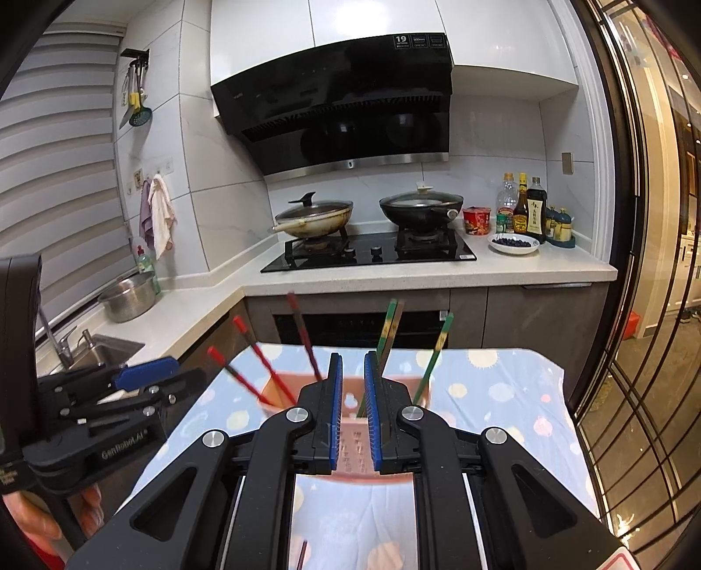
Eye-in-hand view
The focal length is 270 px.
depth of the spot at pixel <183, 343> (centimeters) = 59.7
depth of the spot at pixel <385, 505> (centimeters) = 26.0
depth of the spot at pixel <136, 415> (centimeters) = 8.6
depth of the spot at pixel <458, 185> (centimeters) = 113.4
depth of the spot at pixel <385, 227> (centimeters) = 127.4
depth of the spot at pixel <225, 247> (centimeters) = 99.0
